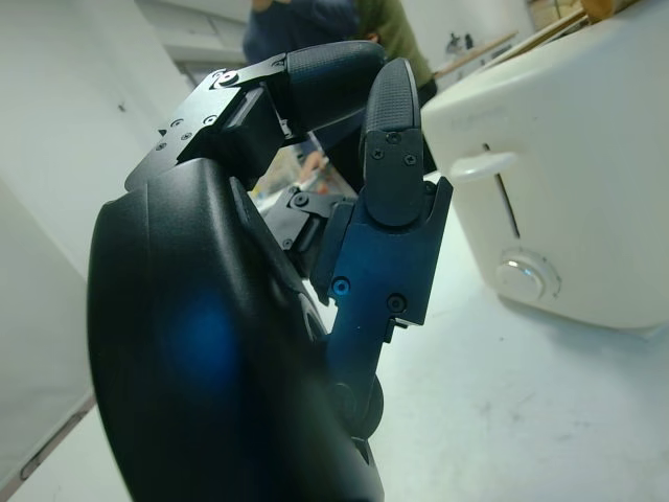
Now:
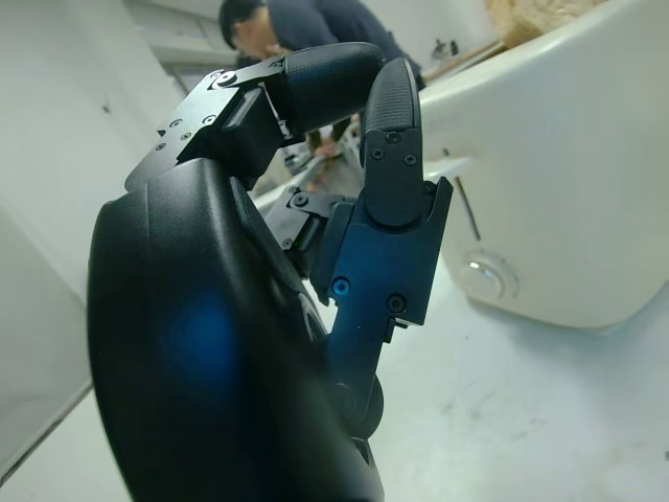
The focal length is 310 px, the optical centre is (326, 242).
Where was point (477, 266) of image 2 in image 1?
[515, 264]
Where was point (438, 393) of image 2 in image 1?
[474, 394]
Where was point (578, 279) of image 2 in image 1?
[625, 279]
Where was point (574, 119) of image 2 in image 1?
[628, 113]
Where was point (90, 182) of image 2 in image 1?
[106, 180]
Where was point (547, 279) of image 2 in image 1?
[591, 279]
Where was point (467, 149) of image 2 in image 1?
[511, 143]
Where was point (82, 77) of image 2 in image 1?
[97, 77]
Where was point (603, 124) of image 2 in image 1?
[657, 119]
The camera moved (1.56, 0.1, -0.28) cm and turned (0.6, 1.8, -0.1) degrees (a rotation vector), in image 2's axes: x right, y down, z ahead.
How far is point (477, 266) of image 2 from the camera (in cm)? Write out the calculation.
In image 1: (515, 264)
Lens distortion: small
With the camera's turn undone = (515, 264) rotated by (-0.6, -1.8, 0.1) degrees = (502, 267)
Shift in x = 502 − 477 = 25 px
Pixels from centre = 502 − 326 = 176 px
Depth = (focal length × move right − pixels from centre × move ahead) ÷ shift = (310 × 1.56 − 176 × (-0.28)) ÷ 25 = (483.6 − (-49.28)) ÷ 25 = 532.88 ÷ 25 = 21.3 cm
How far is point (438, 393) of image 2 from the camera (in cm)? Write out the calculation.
In image 1: (474, 394)
Lens distortion: small
With the camera's turn undone = (474, 394) rotated by (-0.6, -1.8, 0.1) degrees = (463, 396)
Shift in x = 463 − 438 = 25 px
Pixels from centre = 463 − 326 = 137 px
Depth = (focal length × move right − pixels from centre × move ahead) ÷ shift = (310 × 1.56 − 137 × (-0.28)) ÷ 25 = (483.6 − (-38.36)) ÷ 25 = 521.96 ÷ 25 = 20.9 cm
